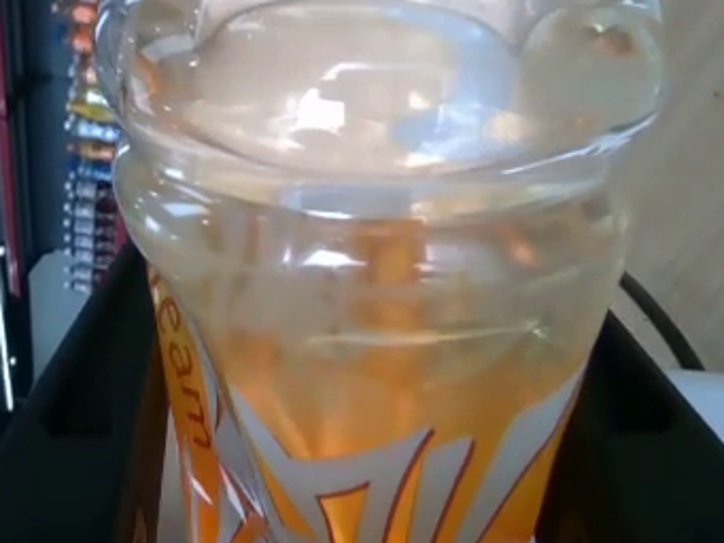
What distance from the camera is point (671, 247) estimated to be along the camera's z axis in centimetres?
25.4

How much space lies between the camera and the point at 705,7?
25.0cm

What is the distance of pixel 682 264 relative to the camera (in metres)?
0.249

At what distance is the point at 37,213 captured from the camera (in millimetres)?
2157

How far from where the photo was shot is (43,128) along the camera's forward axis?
6.491 ft

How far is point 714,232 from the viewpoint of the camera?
0.236 metres
